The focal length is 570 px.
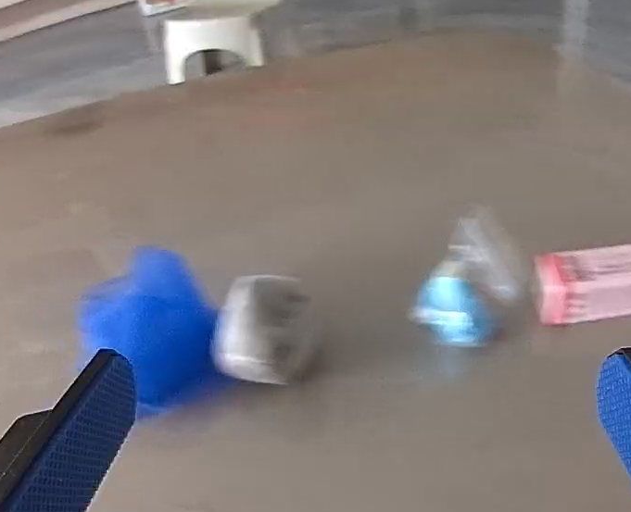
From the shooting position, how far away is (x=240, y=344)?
0.239 metres

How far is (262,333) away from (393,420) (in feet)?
0.232

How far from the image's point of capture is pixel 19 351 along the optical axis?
0.300 m

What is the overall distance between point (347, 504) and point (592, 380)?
12.9 cm

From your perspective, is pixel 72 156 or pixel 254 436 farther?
pixel 72 156

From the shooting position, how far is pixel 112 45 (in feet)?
6.657

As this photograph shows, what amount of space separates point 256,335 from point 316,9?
209.6 centimetres

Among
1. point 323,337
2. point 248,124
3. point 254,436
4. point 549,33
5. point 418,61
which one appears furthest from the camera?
point 549,33

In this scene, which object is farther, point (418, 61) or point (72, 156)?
point (418, 61)

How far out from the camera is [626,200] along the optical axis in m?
0.347

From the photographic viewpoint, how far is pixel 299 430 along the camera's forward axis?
25.0 cm

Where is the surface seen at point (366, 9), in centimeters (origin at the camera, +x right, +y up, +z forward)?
(18.6, 93.8, 203.1)

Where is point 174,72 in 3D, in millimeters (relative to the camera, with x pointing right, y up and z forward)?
(-365, 460, 1374)

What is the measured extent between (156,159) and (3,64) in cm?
215.7

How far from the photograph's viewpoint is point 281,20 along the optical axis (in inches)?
53.28

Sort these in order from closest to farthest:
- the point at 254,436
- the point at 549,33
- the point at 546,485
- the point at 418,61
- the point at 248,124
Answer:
the point at 546,485
the point at 254,436
the point at 248,124
the point at 418,61
the point at 549,33

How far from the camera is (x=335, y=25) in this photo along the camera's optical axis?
1.918 meters

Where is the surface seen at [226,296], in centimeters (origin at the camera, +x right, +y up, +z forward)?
(-5.0, -2.3, 32.1)

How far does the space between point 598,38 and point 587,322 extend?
69.27 inches

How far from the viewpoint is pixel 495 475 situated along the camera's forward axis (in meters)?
0.220

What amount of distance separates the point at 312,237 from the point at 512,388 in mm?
158

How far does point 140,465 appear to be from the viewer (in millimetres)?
241

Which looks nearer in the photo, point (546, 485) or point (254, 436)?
point (546, 485)
